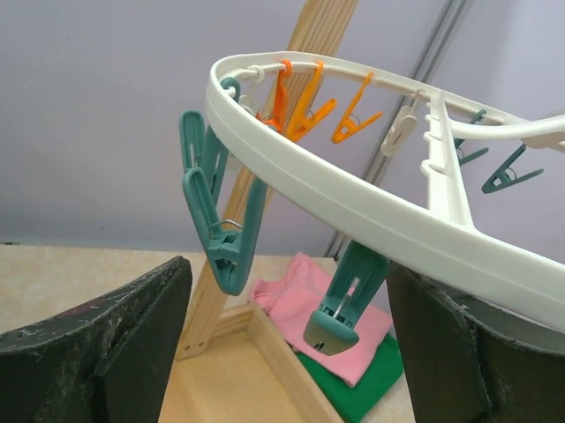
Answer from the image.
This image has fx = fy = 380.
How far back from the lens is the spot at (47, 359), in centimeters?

The spot at (47, 359) sits about 6.4cm away.

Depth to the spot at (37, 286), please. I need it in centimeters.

That's 57.0cm.

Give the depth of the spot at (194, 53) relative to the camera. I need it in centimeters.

Roughly 59.5cm from the viewpoint.

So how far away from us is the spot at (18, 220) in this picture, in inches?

Close to 26.2in.

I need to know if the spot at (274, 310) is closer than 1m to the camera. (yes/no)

yes

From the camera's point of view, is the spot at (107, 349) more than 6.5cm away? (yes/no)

yes

